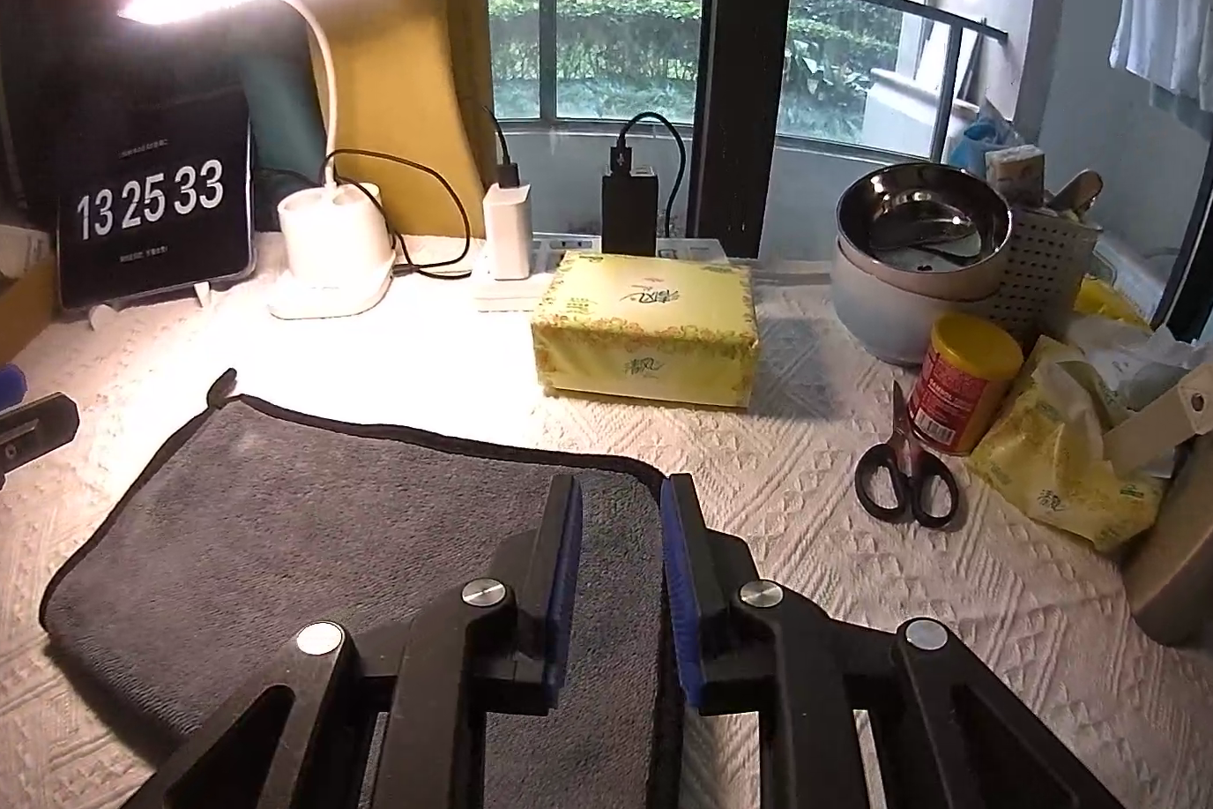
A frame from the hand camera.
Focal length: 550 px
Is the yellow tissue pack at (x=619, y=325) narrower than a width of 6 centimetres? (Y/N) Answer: N
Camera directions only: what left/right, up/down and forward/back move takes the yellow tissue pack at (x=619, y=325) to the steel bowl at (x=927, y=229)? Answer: right: 20.7 centimetres; up: 6.7 centimetres; forward: 3.3 centimetres
